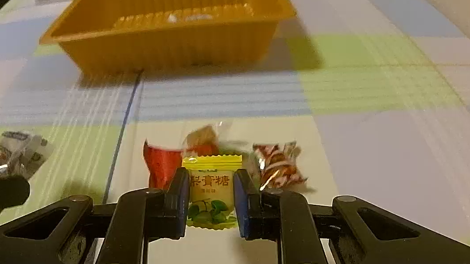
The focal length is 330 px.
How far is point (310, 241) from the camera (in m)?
0.068
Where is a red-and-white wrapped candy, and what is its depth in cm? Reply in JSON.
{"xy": [276, 162], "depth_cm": 23.2}
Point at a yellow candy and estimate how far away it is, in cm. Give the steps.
Location: (212, 189)
Opposite edges: (212, 155), (212, 229)
Apparent size = 229 - 155 = 74 px
Physical size ≈ 2.9 cm
Depth = focal length × physical size / apparent size = 330 × 2.9 / 74 = 12.9 cm
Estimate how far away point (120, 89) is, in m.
0.351
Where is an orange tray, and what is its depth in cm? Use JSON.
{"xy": [168, 52], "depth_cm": 35.1}
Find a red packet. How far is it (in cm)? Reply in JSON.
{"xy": [159, 162], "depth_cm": 21.9}
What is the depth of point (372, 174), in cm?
23.0
